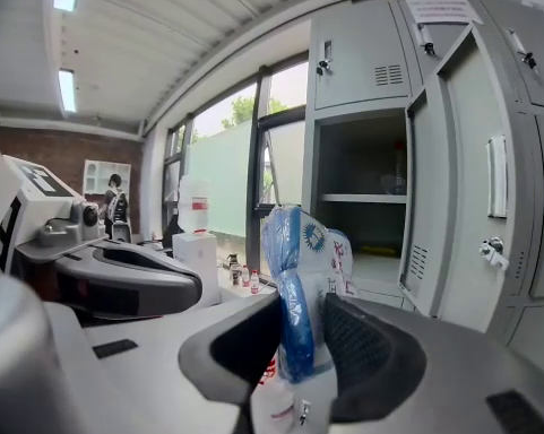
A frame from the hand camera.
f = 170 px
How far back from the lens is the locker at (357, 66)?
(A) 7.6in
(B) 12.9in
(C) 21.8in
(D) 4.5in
(B) 12.9in
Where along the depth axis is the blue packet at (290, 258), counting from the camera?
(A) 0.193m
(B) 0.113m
(B) 0.113m
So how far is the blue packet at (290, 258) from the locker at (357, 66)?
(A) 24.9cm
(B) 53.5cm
(B) 53.5cm
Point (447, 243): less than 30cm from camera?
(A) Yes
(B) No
(A) Yes
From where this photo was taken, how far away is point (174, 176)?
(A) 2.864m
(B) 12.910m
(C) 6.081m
(A) 2.864m
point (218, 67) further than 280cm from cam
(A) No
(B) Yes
(A) No
